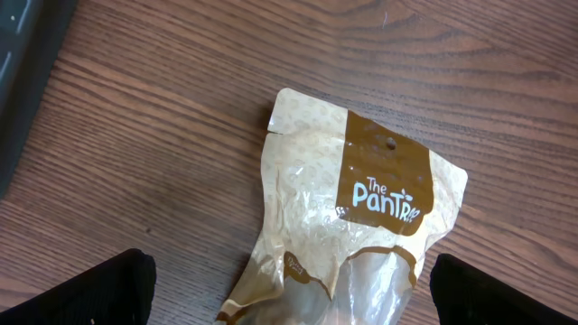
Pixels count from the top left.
Ignoring sideways offset, the brown snack pouch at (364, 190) is ahead of the fingertips along the approach axis by 0.07 m.
The brown snack pouch lies to the gripper's right.
